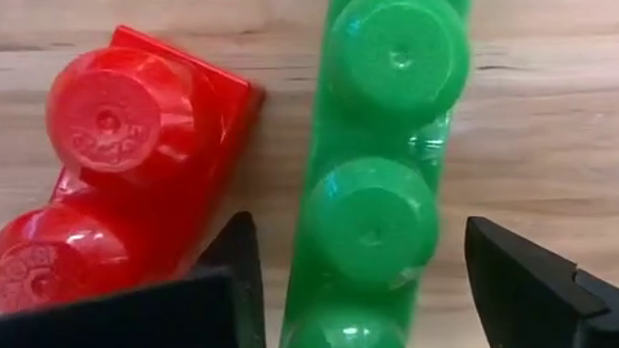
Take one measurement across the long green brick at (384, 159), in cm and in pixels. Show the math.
True span ≈ 2.9 cm
Endpoints: (309, 149), (442, 168)
Span in pixels = sqrt((442 - 309)^2 + (168 - 149)^2) = 134 px
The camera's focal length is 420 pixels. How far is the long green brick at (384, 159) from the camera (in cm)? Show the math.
Distance = focal length * true span / span in pixels = 420 * 2.9 / 134 = 9.1 cm
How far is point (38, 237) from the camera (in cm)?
7.6
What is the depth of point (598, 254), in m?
0.124
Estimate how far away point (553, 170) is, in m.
0.119
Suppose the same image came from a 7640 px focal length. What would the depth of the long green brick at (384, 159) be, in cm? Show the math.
Distance = focal length * true span / span in pixels = 7640 * 2.9 / 134 = 165.3 cm
